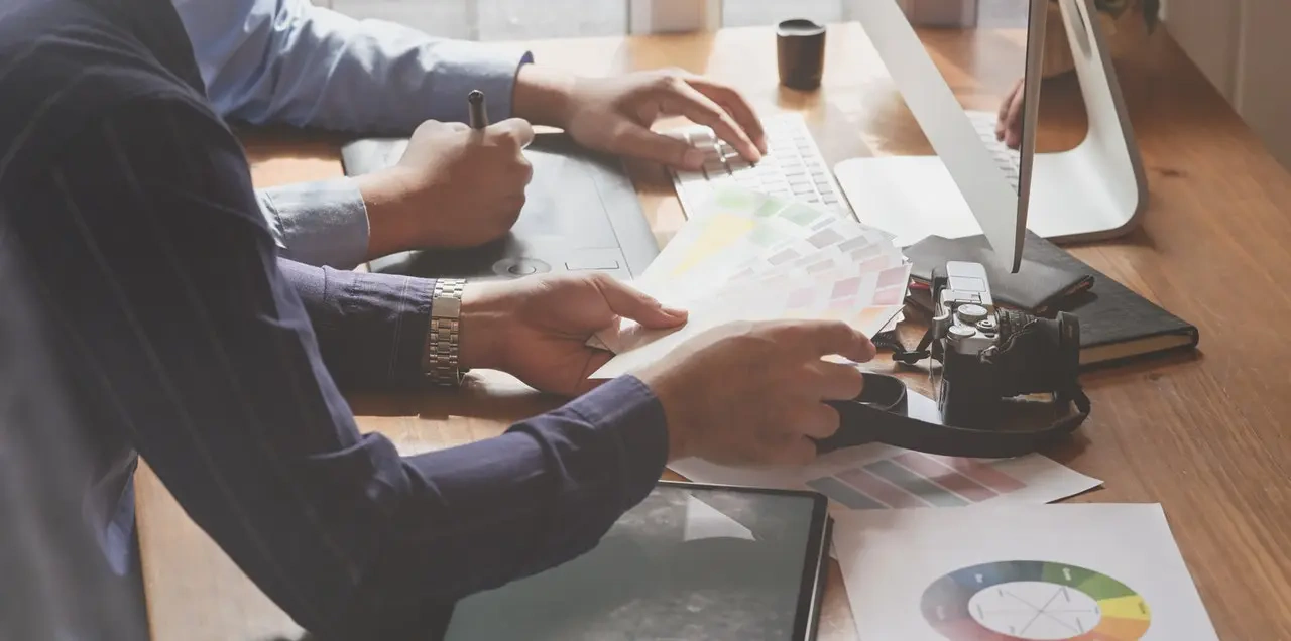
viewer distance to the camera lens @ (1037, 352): 1.26 m
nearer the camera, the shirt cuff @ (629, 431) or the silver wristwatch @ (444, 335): The shirt cuff
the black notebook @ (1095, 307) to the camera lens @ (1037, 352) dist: 0.13 m
